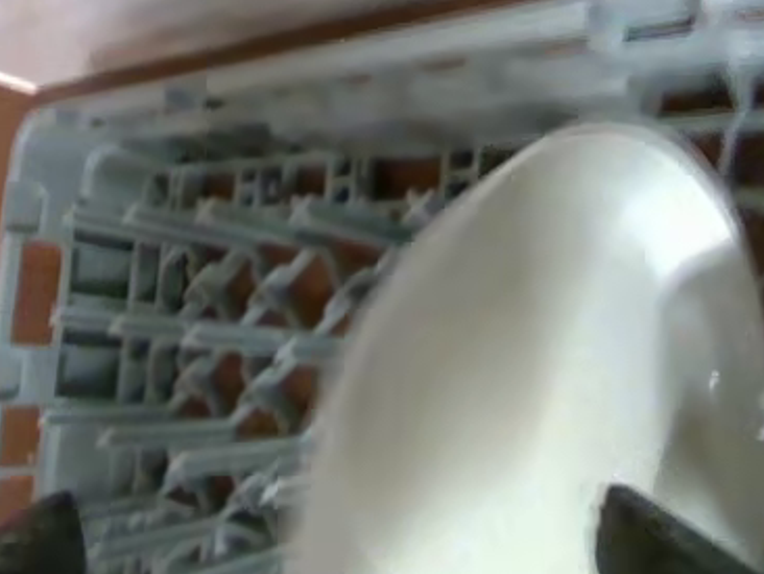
Looking down the gripper's axis, the fingertips are behind the rack seen at (157,266) by 31cm.
Aligning the TCP with the rack seen at (157,266) requires a shift to the left.
